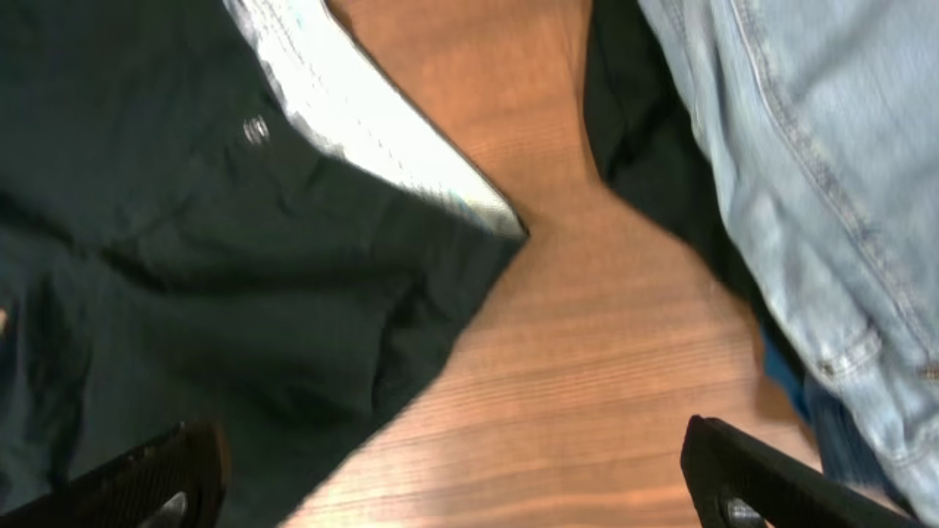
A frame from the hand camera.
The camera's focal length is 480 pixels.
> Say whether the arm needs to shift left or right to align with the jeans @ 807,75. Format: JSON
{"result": "right"}
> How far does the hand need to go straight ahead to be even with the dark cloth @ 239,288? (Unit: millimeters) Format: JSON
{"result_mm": 247}
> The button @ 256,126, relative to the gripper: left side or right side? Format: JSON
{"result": "left"}
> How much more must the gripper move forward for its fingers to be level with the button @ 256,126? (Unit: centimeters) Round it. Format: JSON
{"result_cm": 28}
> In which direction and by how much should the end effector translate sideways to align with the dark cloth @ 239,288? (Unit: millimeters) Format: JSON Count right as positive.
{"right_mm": -173}
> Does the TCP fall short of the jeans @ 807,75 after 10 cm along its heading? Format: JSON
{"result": true}
